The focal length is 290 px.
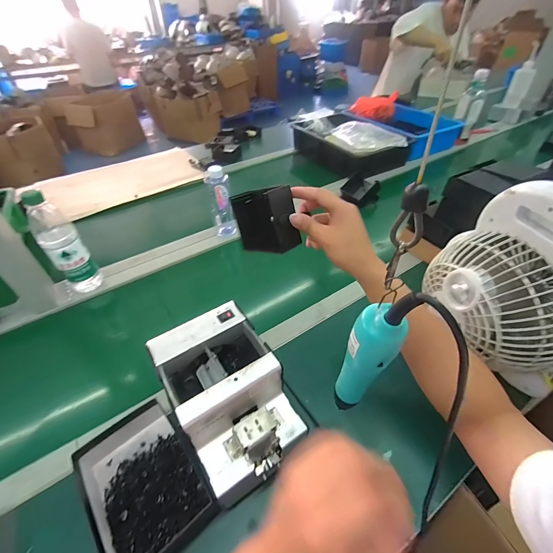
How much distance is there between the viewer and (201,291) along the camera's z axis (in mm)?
847

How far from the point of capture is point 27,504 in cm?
37.1

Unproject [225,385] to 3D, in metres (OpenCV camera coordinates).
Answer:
(-0.056, 0.120, 0.326)

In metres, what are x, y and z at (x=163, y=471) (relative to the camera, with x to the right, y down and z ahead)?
(-0.148, 0.254, 0.384)

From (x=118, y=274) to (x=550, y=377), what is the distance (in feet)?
2.742

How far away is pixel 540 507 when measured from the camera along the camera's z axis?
24.8 cm

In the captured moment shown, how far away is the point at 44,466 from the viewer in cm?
39.6

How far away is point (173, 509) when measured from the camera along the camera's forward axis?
35.2cm

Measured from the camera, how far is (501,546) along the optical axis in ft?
1.243

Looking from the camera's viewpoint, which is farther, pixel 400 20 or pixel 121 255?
pixel 400 20

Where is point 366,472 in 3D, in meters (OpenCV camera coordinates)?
(0.061, 0.134, 0.201)

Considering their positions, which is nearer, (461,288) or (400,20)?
(461,288)

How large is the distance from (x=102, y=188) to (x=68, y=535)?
97.5cm

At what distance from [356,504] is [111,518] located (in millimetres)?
329

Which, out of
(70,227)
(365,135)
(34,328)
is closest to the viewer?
(70,227)

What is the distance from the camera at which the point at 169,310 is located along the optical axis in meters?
0.805

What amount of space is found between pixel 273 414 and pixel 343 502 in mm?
179

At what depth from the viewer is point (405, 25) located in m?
1.823

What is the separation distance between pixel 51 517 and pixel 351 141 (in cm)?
114.2

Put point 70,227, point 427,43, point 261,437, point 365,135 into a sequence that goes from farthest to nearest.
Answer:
1. point 427,43
2. point 365,135
3. point 70,227
4. point 261,437

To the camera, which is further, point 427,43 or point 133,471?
point 427,43

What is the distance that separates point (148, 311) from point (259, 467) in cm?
55.4

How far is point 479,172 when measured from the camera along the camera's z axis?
57.7 centimetres
